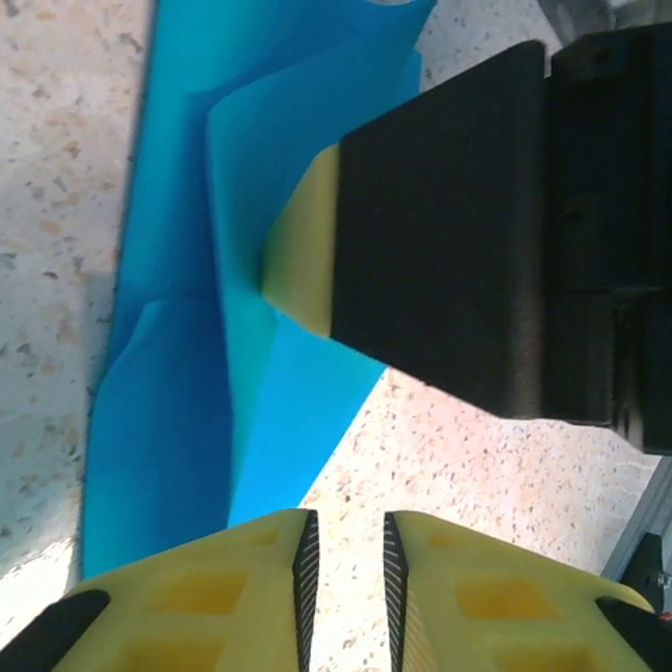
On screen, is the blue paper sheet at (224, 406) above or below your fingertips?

above

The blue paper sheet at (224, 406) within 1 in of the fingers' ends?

no

